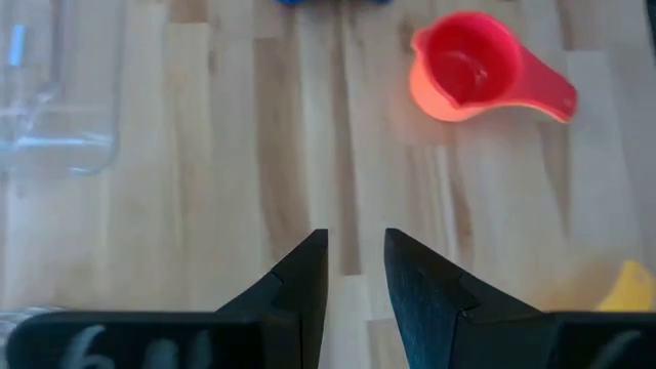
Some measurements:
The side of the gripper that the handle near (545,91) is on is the right.
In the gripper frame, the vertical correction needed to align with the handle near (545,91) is 3.7 cm up.
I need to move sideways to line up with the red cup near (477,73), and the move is 12.8 cm right.
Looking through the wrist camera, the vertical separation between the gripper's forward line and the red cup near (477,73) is 5.0 cm up.
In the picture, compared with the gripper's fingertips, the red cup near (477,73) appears higher.
